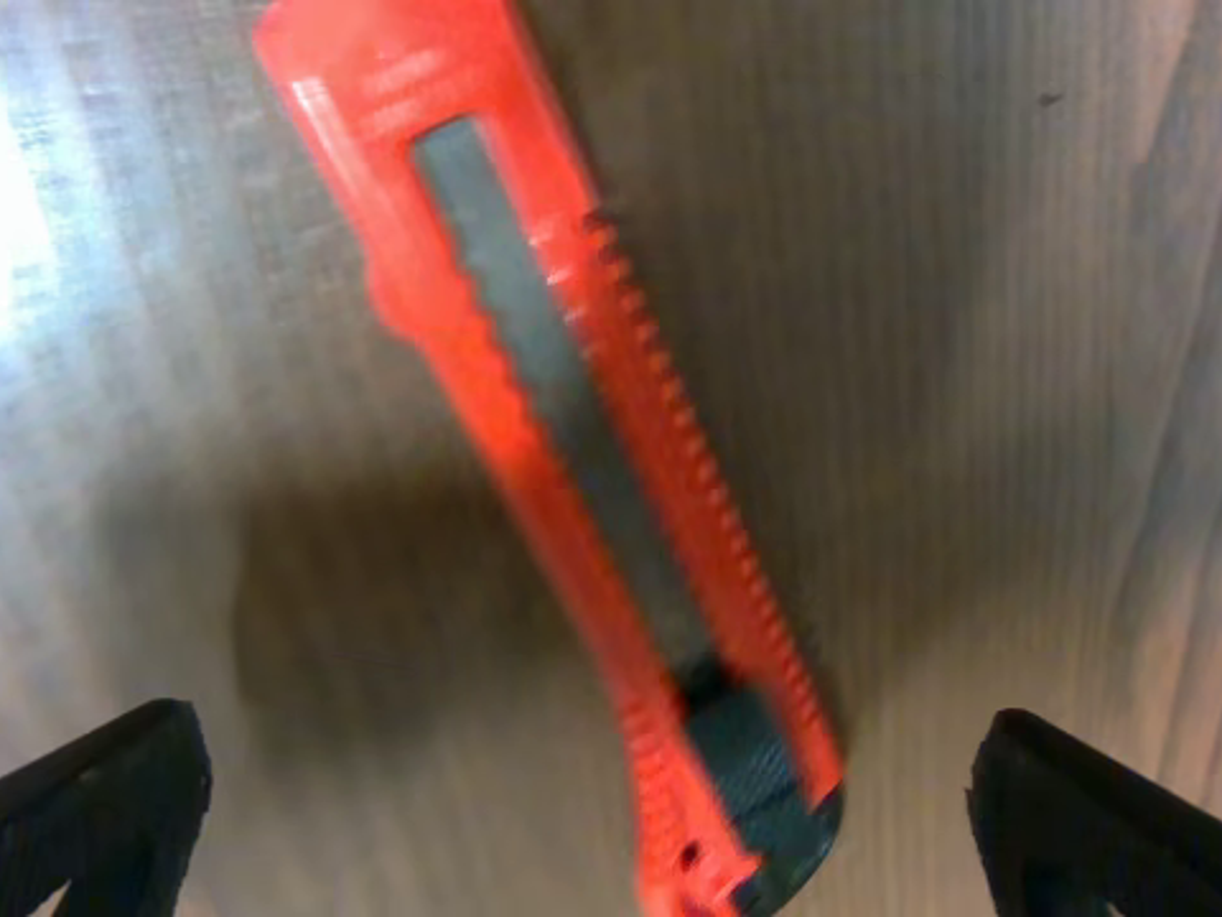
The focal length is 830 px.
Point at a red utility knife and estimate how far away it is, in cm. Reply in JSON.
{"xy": [406, 75], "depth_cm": 8.2}
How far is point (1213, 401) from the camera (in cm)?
14.0
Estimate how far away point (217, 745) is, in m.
0.110
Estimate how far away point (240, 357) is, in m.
0.094
